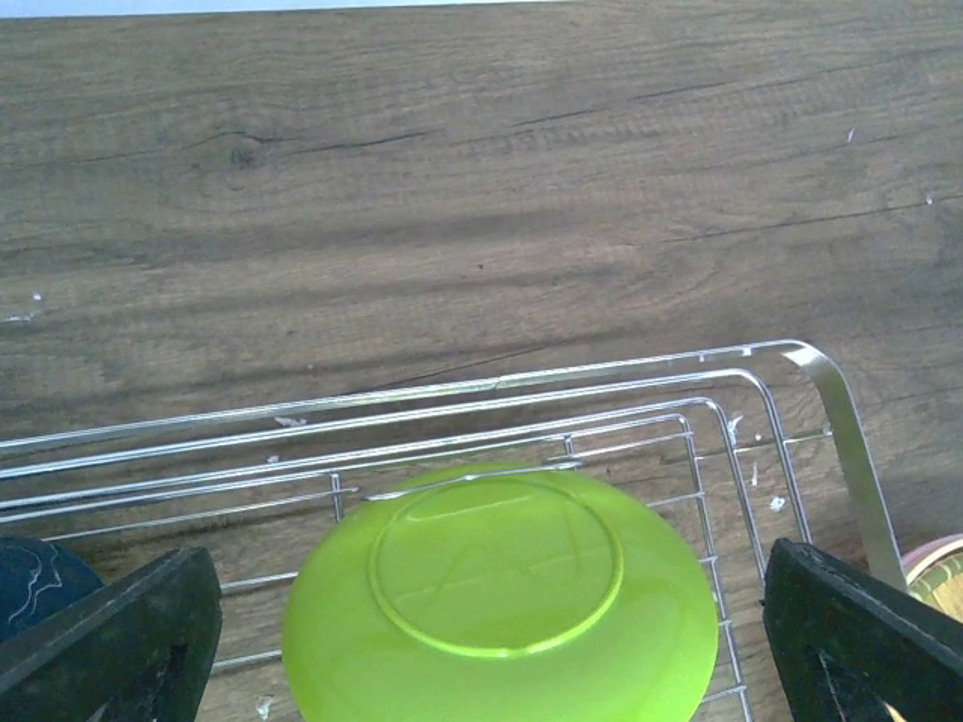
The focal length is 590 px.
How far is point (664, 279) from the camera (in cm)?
34.0
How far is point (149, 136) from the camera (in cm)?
30.4
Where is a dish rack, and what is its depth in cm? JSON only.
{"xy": [694, 432], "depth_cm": 32.1}
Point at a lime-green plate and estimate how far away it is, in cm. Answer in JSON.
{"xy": [519, 597], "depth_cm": 18.7}
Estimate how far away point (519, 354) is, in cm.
31.4
